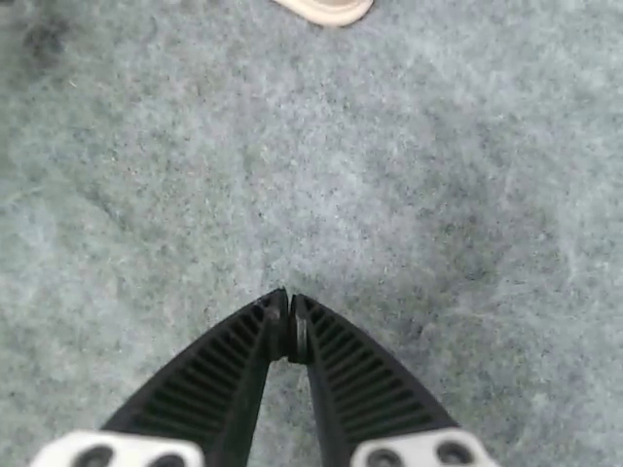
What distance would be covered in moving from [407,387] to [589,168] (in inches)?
5.71

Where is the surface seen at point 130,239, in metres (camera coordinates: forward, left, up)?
(0.143, 0.062, -0.002)

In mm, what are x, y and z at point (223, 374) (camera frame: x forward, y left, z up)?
(96, 21, -30)

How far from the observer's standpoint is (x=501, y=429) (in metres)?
0.159

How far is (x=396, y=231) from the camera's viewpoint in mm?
164

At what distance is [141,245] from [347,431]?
9.4 centimetres

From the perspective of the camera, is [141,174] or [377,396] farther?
[141,174]

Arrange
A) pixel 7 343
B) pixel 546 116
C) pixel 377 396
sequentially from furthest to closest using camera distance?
pixel 546 116
pixel 7 343
pixel 377 396

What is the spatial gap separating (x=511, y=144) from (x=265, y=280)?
0.113 meters

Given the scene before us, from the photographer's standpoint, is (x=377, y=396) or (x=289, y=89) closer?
(x=377, y=396)

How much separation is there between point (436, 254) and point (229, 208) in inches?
3.08

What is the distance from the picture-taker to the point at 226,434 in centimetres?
7.9

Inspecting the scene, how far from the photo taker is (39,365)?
132 millimetres

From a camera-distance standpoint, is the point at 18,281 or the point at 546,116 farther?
the point at 546,116

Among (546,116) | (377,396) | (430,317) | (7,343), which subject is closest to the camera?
(377,396)

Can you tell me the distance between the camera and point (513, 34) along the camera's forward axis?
7.35 inches

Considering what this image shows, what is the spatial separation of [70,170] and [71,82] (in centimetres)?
3.1

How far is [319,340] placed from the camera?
106mm

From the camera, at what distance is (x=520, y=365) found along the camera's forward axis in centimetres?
16.4

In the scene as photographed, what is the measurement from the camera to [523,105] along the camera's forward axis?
183 mm

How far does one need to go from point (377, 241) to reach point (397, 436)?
9.0 cm

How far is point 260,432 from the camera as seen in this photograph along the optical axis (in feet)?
0.465

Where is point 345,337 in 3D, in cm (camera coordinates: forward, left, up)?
(10.8, -0.6, -2.5)
